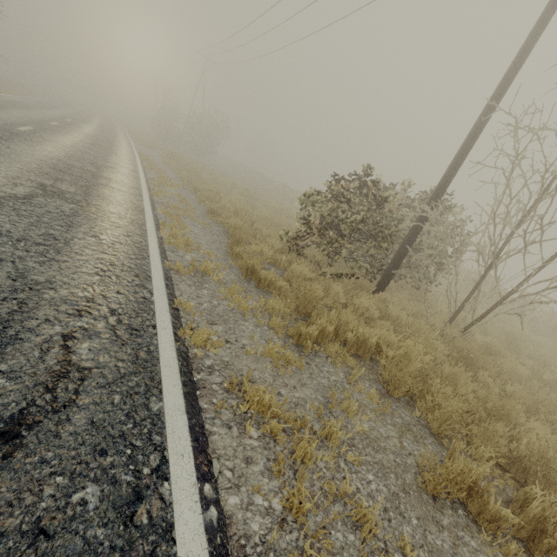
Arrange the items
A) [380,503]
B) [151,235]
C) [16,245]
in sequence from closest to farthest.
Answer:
1. [380,503]
2. [16,245]
3. [151,235]

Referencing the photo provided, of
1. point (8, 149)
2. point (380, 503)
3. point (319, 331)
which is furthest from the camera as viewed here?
point (8, 149)

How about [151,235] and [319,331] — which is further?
[151,235]

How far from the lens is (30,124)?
35.3 feet

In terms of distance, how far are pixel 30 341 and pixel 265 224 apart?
8562mm

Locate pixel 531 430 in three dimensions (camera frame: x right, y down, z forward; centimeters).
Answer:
(369, 222, 406)

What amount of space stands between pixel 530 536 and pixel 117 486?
138 inches

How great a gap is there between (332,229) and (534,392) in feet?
17.7

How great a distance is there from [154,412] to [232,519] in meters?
0.89

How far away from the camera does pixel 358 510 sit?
7.04 ft

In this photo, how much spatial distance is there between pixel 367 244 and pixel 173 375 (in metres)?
6.65

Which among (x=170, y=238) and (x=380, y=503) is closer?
(x=380, y=503)

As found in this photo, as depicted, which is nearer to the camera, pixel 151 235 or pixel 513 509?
pixel 513 509

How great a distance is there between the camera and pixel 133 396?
84.1 inches

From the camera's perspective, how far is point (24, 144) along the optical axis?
747cm

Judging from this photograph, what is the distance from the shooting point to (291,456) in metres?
2.39

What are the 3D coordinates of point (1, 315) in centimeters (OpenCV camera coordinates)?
(-227, 30, 228)

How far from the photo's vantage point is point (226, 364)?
312 centimetres

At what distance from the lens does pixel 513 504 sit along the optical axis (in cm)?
281

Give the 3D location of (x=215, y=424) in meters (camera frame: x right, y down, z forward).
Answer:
(-0.53, 1.23, 2.35)

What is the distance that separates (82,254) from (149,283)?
0.92m

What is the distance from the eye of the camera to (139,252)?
4449mm

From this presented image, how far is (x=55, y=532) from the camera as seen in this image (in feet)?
4.33
